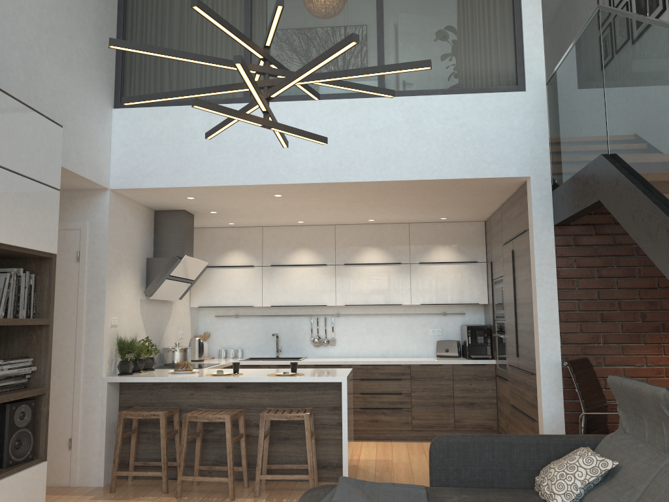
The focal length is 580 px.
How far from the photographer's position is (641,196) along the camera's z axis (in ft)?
9.78

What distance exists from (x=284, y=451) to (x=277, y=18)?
368 cm

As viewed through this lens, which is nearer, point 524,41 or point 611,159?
point 611,159

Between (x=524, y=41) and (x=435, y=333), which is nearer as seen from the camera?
(x=524, y=41)

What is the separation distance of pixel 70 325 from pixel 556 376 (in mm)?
3876

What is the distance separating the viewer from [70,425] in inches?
183

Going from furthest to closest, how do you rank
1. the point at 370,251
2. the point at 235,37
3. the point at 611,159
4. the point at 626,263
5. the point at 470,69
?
the point at 370,251 → the point at 470,69 → the point at 626,263 → the point at 611,159 → the point at 235,37

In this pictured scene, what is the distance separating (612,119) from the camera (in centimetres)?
344

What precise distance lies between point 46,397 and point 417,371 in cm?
389

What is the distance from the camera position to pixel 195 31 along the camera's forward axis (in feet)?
16.5

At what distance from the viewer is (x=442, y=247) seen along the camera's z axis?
261 inches

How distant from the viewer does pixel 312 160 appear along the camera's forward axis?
474 centimetres

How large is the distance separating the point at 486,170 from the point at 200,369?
3080 mm

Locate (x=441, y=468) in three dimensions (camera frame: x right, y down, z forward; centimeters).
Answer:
(58, 117, 313)

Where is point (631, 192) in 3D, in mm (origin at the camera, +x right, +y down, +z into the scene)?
(1586, -312, 3095)

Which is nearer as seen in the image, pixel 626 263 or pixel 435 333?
pixel 626 263

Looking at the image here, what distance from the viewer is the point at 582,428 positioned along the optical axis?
152 inches

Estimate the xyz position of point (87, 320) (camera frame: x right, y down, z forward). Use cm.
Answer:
(-203, 57, 475)

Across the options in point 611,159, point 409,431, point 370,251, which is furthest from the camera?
point 370,251

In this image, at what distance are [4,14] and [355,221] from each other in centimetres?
393

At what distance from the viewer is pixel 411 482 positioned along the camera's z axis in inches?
182

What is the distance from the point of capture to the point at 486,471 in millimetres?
3108

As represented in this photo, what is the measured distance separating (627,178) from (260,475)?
317 centimetres
